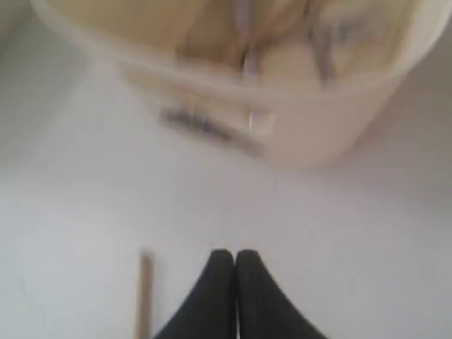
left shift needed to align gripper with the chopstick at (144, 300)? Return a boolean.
true
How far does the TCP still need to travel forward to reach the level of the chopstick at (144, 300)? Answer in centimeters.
12.6 centimeters
